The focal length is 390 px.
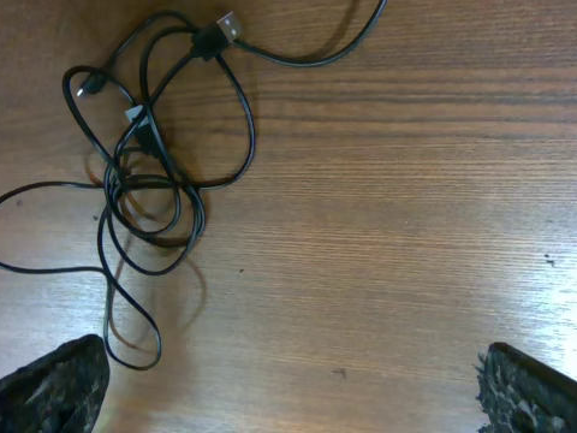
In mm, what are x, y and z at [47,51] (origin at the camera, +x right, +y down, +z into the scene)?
(-163, -112, 265)

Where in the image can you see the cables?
(143, 182)

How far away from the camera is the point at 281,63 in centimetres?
22.9

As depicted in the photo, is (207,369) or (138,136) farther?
(207,369)

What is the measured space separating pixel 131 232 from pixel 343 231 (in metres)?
0.161

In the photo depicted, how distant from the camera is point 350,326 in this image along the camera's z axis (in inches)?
11.02

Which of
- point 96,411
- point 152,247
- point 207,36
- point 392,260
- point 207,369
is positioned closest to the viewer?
point 96,411

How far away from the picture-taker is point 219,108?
24.9cm

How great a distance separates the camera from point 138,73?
25.3cm

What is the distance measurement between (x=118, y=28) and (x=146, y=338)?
23.9 cm

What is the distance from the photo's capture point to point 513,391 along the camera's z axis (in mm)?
80

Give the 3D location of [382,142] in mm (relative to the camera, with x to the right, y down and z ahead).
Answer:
(56, -44, 231)

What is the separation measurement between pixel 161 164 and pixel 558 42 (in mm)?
244

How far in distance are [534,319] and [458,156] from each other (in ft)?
0.389

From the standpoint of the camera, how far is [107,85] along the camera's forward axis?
0.862 ft

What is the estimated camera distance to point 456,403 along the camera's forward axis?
11.04 inches

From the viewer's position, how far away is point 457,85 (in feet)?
0.691

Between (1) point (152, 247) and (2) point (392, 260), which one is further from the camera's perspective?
(1) point (152, 247)
